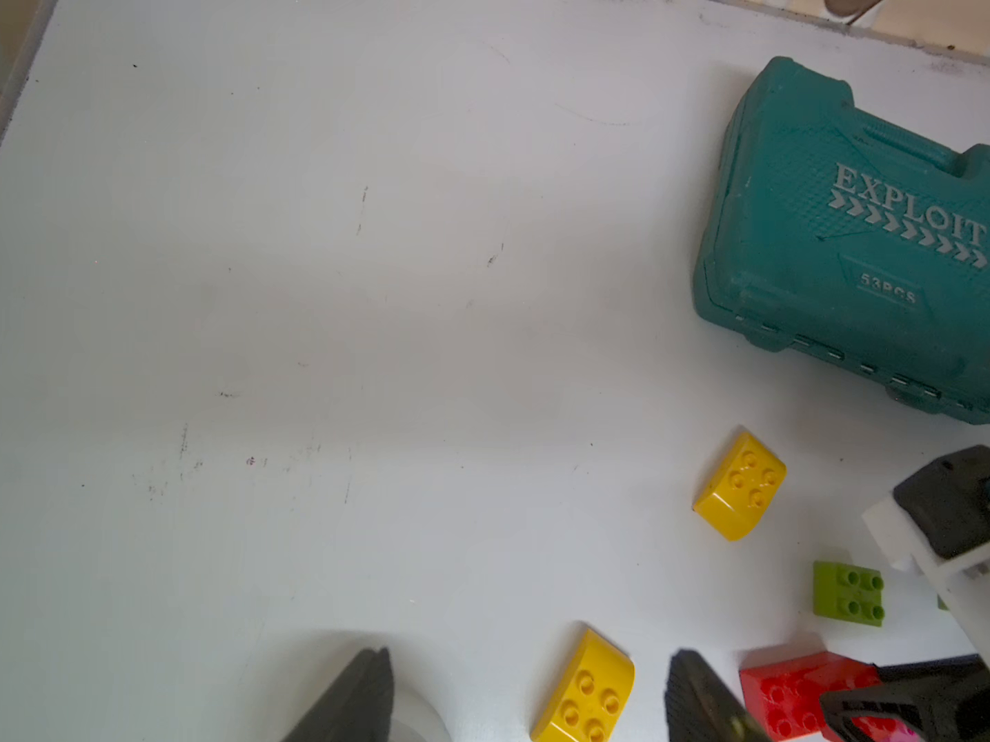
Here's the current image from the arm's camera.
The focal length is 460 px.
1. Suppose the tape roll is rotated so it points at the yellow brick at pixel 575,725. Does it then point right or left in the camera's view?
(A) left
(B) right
(B)
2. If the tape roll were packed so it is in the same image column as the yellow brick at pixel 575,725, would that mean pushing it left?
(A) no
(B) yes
(A)
